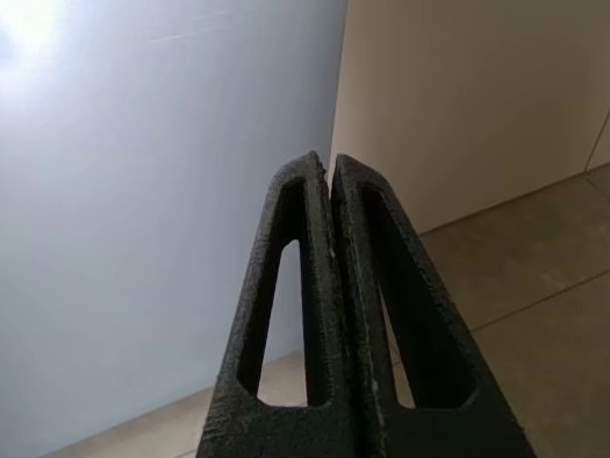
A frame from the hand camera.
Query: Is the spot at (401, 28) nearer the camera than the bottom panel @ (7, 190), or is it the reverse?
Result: the bottom panel @ (7, 190)
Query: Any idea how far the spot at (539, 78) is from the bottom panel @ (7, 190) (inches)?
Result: 30.4 inches
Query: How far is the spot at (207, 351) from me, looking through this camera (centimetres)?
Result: 105.2 centimetres
